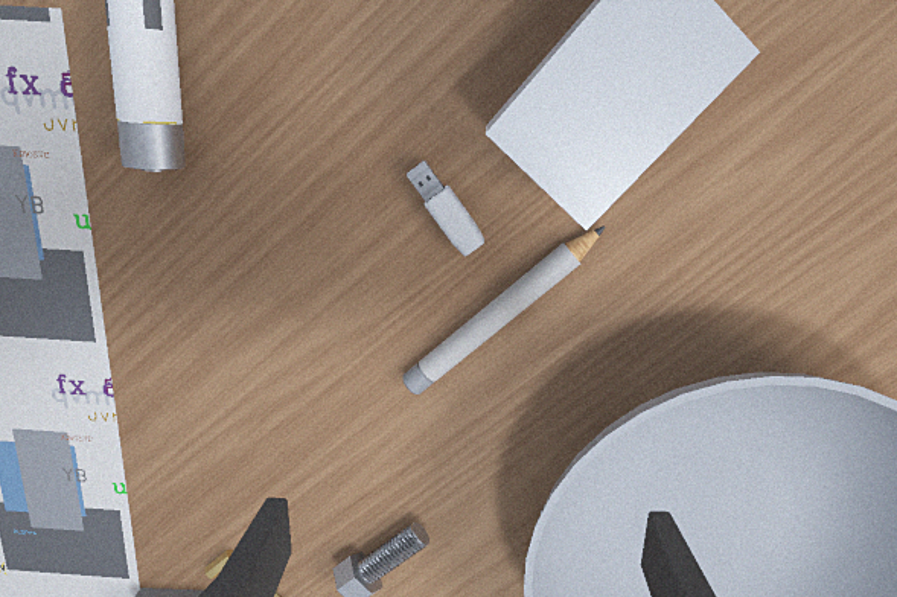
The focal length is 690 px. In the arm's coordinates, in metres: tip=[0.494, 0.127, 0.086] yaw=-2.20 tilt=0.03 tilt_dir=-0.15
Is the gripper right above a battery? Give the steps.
Battery: pixel (146, 83)
Spot straight below the gripper: (475, 352)
Offset right in the image ≈ -0.111 m
Offset up in the image ≈ 0.097 m
Image right, in the arm's axes = (cos(yaw), sin(yaw)) = (cos(-2.20), sin(-2.20)) = (-0.589, -0.808)
Image up, in the arm's axes = (-sin(yaw), cos(yaw)) = (0.808, -0.589)
Move = offset right * image right + offset up * image up = -0.111 * (-0.589, -0.808) + 0.097 * (0.808, -0.589) = (0.144, 0.033) m
Goal = tip + move = (0.494, 0.127) + (0.144, 0.033) = (0.638, 0.160) m
Length of the move = sqrt(0.144^2 + 0.033^2) = 0.148 m
Lined up (within 0.02 m)? 0.148 >= 0.02, so no
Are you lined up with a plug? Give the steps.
Plug: pixel (446, 209)
Spot straight below the gripper: (475, 352)
Offset right in the image ≈ -0.012 m
Offset up in the image ≈ 0.058 m
Image right, in the arm's axes = (cos(yaw), sin(yaw)) = (cos(-2.20), sin(-2.20)) = (-0.589, -0.808)
Image up, in the arm's axes = (-sin(yaw), cos(yaw)) = (0.808, -0.589)
Move = offset right * image right + offset up * image up = -0.012 * (-0.589, -0.808) + 0.058 * (0.808, -0.589) = (0.054, -0.024) m
Goal = tip + move = (0.494, 0.127) + (0.054, -0.024) = (0.548, 0.103) m
Length of the move = sqrt(0.054^2 + (-0.024)^2) = 0.059 m
Lined up (within 0.02 m)? 0.059 >= 0.02, so no
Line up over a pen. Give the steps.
Pen: pixel (500, 312)
Spot straight below the gripper: (475, 352)
Offset right in the image ≈ 0.009 m
Offset up in the image ≈ 0.020 m
Image right, in the arm's axes = (cos(yaw), sin(yaw)) = (cos(-2.20), sin(-2.20)) = (-0.589, -0.808)
Image up, in the arm's axes = (-sin(yaw), cos(yaw)) = (0.808, -0.589)
Move = offset right * image right + offset up * image up = 0.009 * (-0.589, -0.808) + 0.020 * (0.808, -0.589) = (0.011, -0.019) m
Goal = tip + move = (0.494, 0.127) + (0.011, -0.019) = (0.505, 0.108) m
Length of the move = sqrt(0.011^2 + (-0.019)^2) = 0.022 m
Lined up to begin with (within 0.02 m)? 0.022 >= 0.02, so no
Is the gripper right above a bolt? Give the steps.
Bolt: pixel (375, 564)
Spot straight below the gripper: (475, 352)
Offset right in the image ≈ -0.040 m
Offset up in the image ≈ -0.095 m
Image right, in the arm's axes = (cos(yaw), sin(yaw)) = (cos(-2.20), sin(-2.20)) = (-0.589, -0.808)
Image up, in the arm's axes = (-sin(yaw), cos(yaw)) = (0.808, -0.589)
Move = offset right * image right + offset up * image up = -0.040 * (-0.589, -0.808) + (-0.095) * (0.808, -0.589) = (-0.053, 0.088) m
Goal = tip + move = (0.494, 0.127) + (-0.053, 0.088) = (0.441, 0.215) m
Length of the move = sqrt((-0.053)^2 + 0.088^2) = 0.103 m
Lined up (within 0.02 m)? 0.103 >= 0.02, so no
